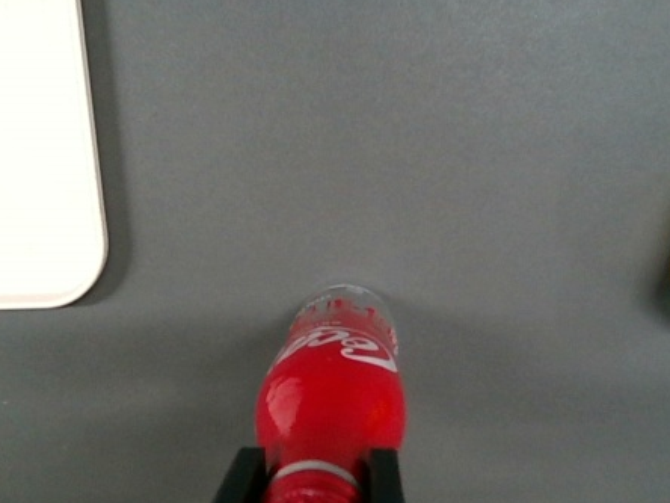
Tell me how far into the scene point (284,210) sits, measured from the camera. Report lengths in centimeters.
29.2 centimetres.
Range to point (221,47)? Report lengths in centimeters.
28.3 centimetres.
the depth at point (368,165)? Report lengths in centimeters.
28.7 centimetres.
